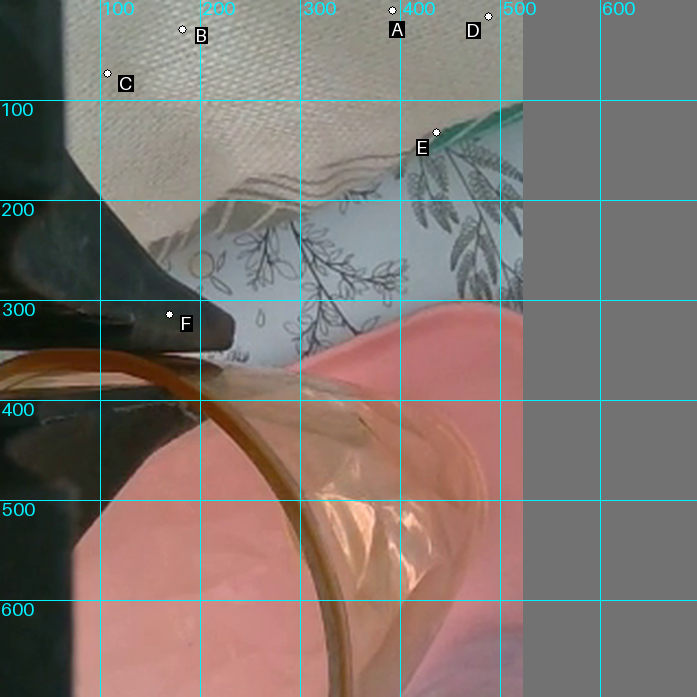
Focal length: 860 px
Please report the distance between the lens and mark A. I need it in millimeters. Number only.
169
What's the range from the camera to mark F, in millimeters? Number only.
114
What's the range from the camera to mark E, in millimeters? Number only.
198
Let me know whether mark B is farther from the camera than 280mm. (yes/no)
no
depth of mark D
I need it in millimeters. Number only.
169
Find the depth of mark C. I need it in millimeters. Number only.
179
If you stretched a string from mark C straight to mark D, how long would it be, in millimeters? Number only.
78
